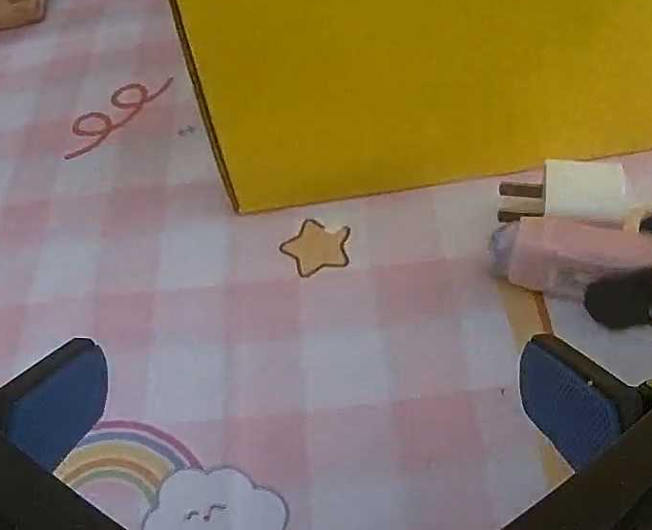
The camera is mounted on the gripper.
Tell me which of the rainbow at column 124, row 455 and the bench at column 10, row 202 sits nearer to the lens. rainbow
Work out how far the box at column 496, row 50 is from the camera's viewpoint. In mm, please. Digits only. 219
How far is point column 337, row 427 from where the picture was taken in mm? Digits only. 217
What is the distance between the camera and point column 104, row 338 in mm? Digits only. 245
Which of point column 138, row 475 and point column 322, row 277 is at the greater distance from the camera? point column 322, row 277
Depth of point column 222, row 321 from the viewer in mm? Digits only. 245
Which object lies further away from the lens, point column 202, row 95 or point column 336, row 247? point column 336, row 247
